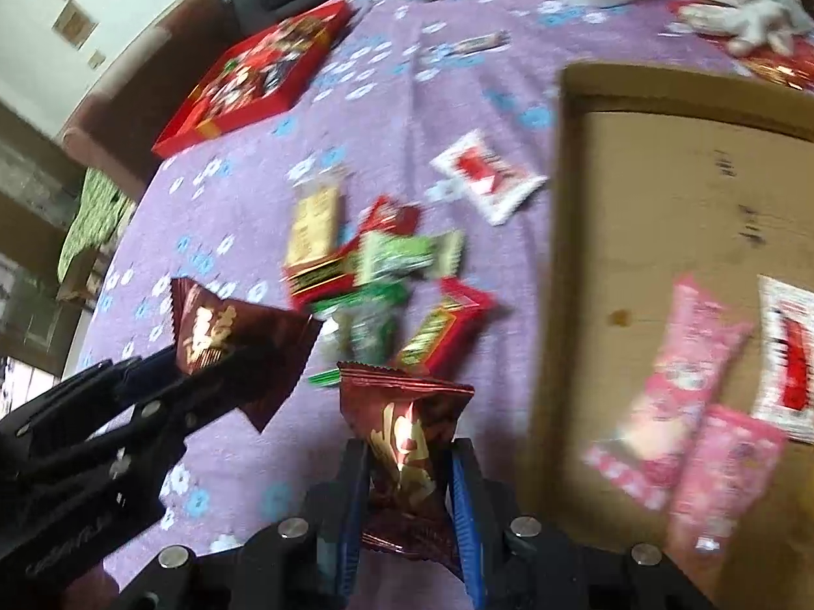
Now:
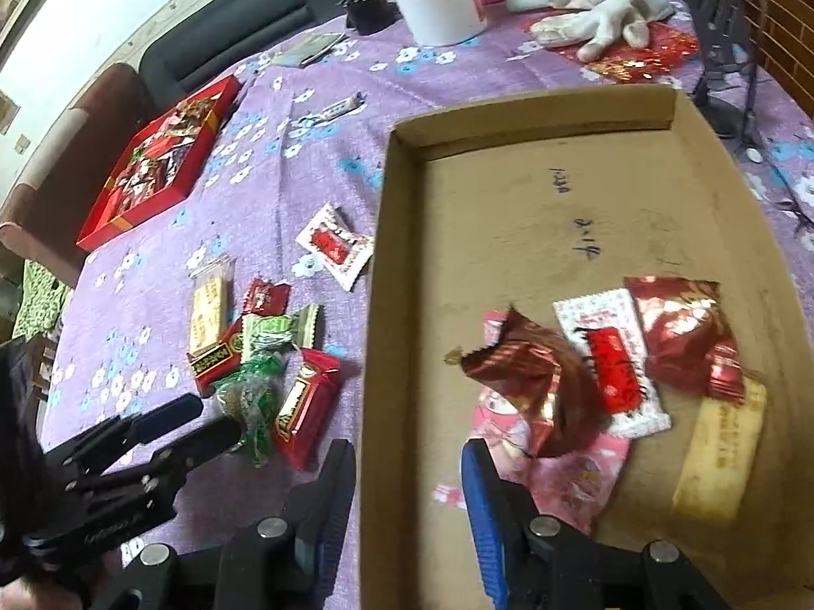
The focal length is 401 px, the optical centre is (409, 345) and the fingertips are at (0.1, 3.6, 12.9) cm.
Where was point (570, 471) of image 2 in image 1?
[736, 457]
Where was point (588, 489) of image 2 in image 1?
[749, 478]
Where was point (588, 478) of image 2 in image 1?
[750, 466]
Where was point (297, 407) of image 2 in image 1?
[435, 342]
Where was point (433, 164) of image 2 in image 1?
[592, 115]
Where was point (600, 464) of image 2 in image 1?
[760, 454]
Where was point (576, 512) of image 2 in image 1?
[738, 499]
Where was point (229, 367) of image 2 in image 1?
[340, 287]
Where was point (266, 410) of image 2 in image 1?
[386, 342]
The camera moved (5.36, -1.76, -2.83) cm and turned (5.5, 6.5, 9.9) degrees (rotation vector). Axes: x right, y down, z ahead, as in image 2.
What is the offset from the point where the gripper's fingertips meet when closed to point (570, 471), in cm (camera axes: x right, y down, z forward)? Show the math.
Same point in image 1: (736, 457)
Lens distortion: too large to triangulate
Depth by eye ≈ 15.3 cm
Right of the camera ≈ 6.8 cm
Down from the camera ≈ 5.3 cm
Offset = (right, down, depth) - fingertips = (6.8, 5.3, 15.3) - (0.1, 3.6, 12.9) = (6.7, 1.7, 2.4) cm
Would the fingertips close on that exact spot? no
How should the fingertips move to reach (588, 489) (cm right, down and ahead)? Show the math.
Same point in image 1: (749, 478)
Lens distortion: too large to triangulate
Depth by eye ≈ 14.6 cm
Right of the camera ≈ 7.4 cm
Down from the camera ≈ 5.9 cm
Offset = (right, down, depth) - fingertips = (7.4, 5.9, 14.6) - (0.1, 3.6, 12.9) = (7.3, 2.3, 1.7) cm
Would the fingertips close on that exact spot? no
